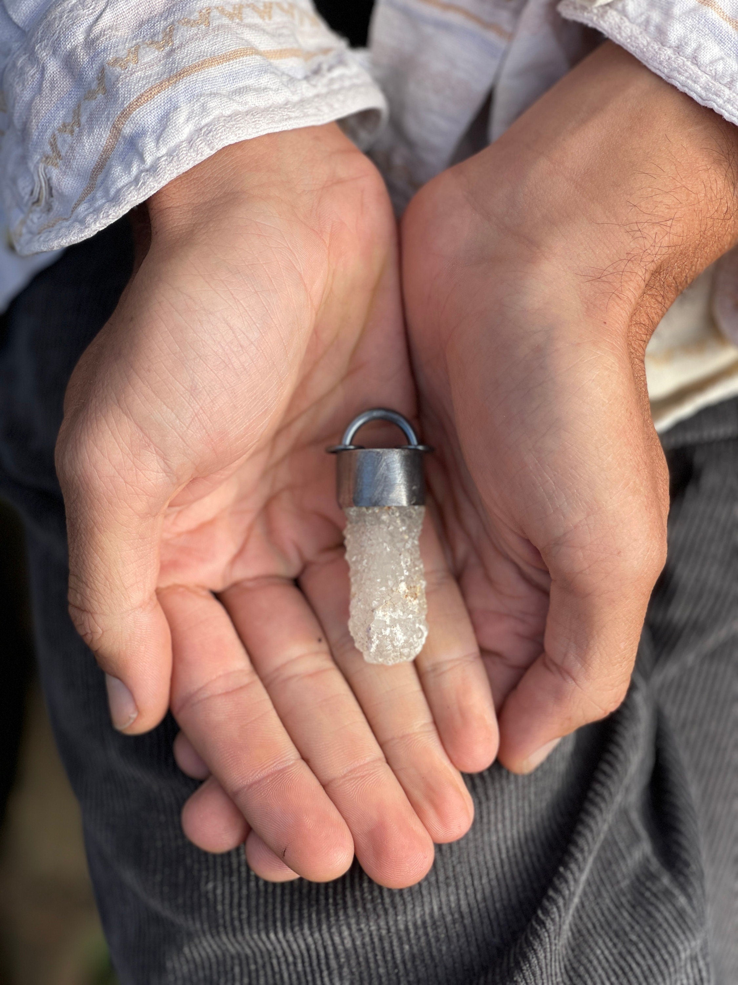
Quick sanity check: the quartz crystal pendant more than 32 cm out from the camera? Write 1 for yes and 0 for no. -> 0
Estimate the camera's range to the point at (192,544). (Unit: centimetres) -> 25.7 cm.
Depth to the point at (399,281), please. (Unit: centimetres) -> 26.7 cm.
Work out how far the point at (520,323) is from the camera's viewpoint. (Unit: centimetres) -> 23.3 cm.
